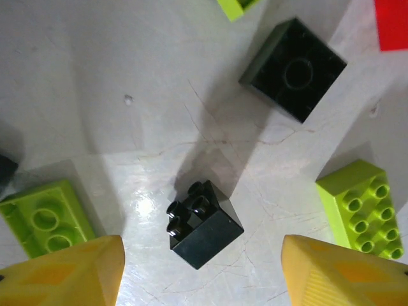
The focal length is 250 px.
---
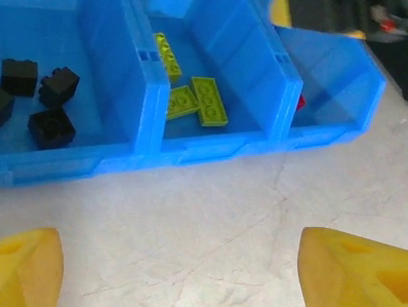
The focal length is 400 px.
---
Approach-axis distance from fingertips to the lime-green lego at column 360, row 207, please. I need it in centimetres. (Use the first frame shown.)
3.9 cm

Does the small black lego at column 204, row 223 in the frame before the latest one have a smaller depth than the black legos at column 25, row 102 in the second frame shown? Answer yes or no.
yes

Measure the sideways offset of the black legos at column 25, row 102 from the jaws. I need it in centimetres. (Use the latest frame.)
left 14.8 cm

